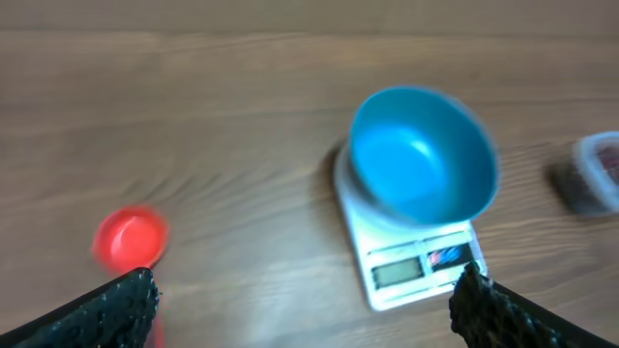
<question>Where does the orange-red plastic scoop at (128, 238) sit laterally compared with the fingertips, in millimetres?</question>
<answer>186 mm left or so.</answer>
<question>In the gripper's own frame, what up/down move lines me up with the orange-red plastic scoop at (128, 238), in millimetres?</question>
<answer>It's 126 mm down in the gripper's frame.</answer>
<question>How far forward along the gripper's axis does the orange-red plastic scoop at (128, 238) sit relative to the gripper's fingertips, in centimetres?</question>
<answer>19 cm forward.</answer>
